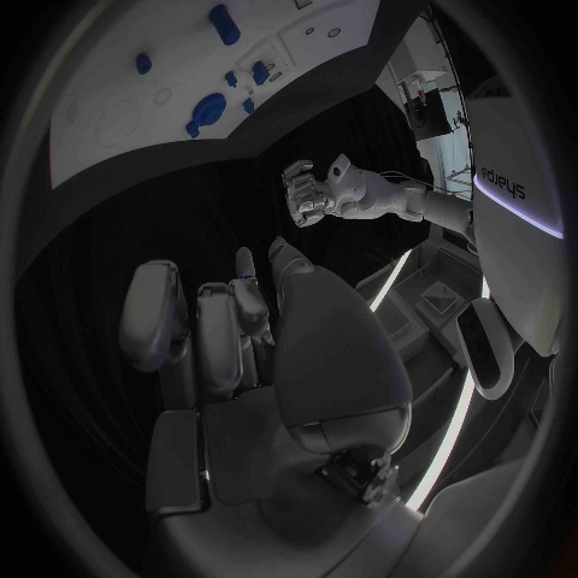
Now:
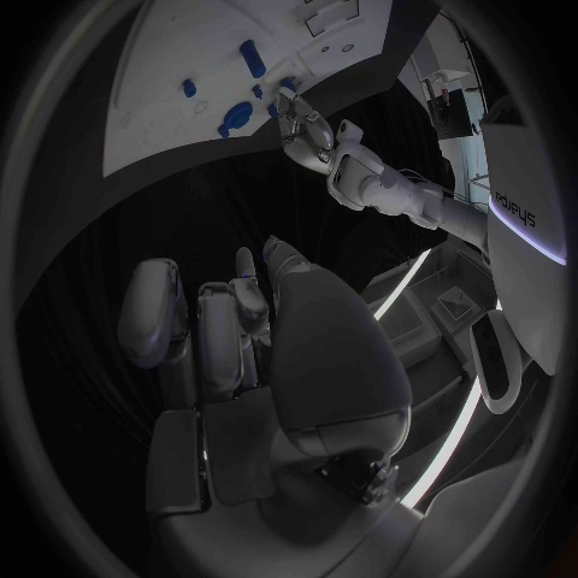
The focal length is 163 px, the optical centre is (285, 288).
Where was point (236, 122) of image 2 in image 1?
[207, 117]
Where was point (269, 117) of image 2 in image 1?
[245, 115]
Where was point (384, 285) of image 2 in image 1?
[369, 289]
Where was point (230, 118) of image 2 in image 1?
[200, 112]
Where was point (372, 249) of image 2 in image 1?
[356, 255]
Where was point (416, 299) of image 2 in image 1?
[400, 298]
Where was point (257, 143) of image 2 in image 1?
[232, 148]
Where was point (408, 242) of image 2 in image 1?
[391, 244]
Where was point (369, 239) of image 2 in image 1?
[352, 244]
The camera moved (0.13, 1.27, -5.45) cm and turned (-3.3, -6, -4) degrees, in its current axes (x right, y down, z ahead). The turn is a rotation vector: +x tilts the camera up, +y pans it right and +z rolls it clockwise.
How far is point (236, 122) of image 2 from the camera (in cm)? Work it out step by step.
In image 1: (207, 117)
Lens distortion: too large to triangulate
Depth by eye ~ 24.8 cm
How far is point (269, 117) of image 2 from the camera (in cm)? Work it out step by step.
In image 1: (245, 115)
Lens distortion: too large to triangulate
Depth by eye ~ 34.4 cm
